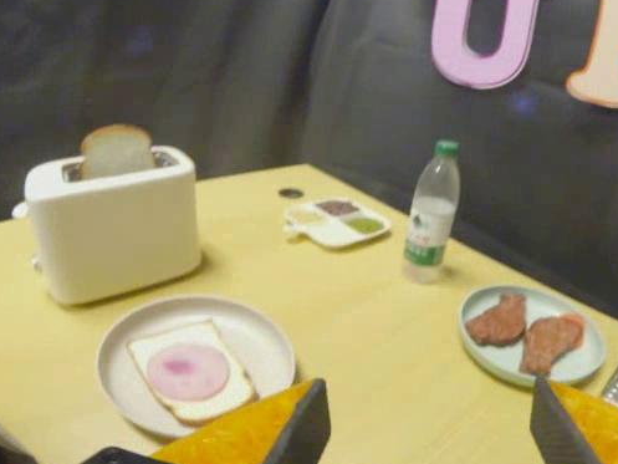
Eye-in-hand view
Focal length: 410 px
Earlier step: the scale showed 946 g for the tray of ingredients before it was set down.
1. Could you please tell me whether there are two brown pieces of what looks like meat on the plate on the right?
Yes, there are two brown pieces on that plate.
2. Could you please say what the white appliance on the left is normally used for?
Toasting bread
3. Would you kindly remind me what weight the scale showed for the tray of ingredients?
946 g
4. Tell me how far into the scene the yellow table near <382, 351> sits, measured from the camera. Measure in mm. Reply in plain English.
Maybe 455 mm.
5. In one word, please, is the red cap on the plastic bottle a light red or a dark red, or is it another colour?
Green
6. Can you tell how far the white toaster near <112, 228> is from the camera? Measure in mm. Reply in plain English.
Approximately 455 mm.
7. Depth estimate for the white plate near <258, 345>, please. Measure in mm. Reply in plain English.
Close to 437 mm.
